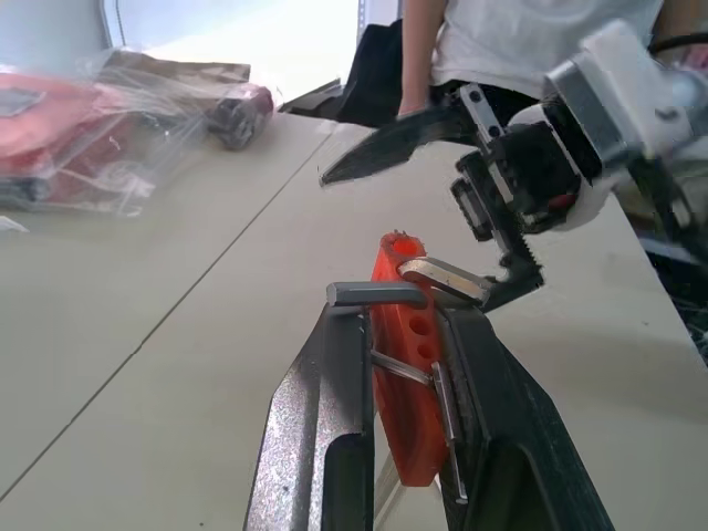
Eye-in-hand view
Q: What's the depth to the orange holder seen at (399, 376)?
A. 14cm
B. 8cm
A: B.
Q: From where the camera stands, is pixel (538, 418) or pixel (145, 199) closer?
A. pixel (145, 199)
B. pixel (538, 418)
A: B.
Q: what is distance of pixel (24, 240) to the camera
A. 75cm
B. 36cm
A: B.
Q: Is pixel (163, 148) located more distant from the camera compared to pixel (420, 117)?
A. Yes
B. No
A: A.
Q: Can you estimate how far the orange holder seen at (399, 376) is from pixel (420, 117)?
A. 15cm
B. 30cm
A: A.
Q: Please report the distance between the lens and pixel (480, 170).
A. 4cm
B. 12cm
C. 7cm
D. 19cm
A: D.
Q: How far back from the lens is pixel (570, 174)?
A. 9cm
B. 34cm
C. 18cm
A: C.
Q: What's the spatial distance between pixel (163, 148) and pixel (570, 174)?
A. 69cm
B. 25cm
C. 42cm
A: C.
